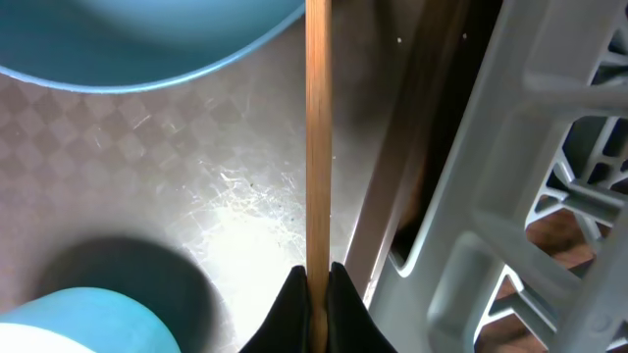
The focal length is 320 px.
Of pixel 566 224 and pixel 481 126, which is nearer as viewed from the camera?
pixel 481 126

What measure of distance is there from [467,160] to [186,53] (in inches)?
4.66

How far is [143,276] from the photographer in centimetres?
17.4

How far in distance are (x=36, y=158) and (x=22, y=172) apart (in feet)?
0.040

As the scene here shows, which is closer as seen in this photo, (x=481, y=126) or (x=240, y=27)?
(x=481, y=126)

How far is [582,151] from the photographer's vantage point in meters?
0.131

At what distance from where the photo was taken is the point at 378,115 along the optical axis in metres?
0.146

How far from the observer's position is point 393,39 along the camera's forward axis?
138 millimetres

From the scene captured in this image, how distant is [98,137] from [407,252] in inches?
6.44

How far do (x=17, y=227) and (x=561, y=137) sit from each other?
9.71 inches

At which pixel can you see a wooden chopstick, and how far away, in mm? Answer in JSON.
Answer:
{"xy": [319, 128], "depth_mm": 78}

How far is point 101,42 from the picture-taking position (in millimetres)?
135

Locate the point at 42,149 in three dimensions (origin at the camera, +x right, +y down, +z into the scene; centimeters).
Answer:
(-13.8, -1.3, 16.2)

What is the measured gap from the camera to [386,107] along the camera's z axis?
0.474ft

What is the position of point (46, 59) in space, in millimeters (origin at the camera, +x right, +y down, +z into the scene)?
(-98, -43, 117)

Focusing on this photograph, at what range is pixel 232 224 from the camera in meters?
0.163

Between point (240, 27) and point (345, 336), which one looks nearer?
point (345, 336)

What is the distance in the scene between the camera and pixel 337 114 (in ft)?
0.482
